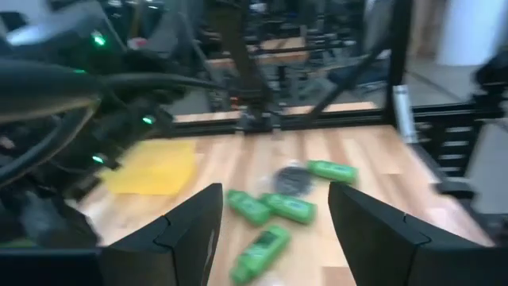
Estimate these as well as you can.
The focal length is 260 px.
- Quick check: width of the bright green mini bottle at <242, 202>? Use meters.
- My estimate is 0.032 meters.
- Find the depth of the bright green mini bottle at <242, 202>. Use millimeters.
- I'd say 451 millimeters.
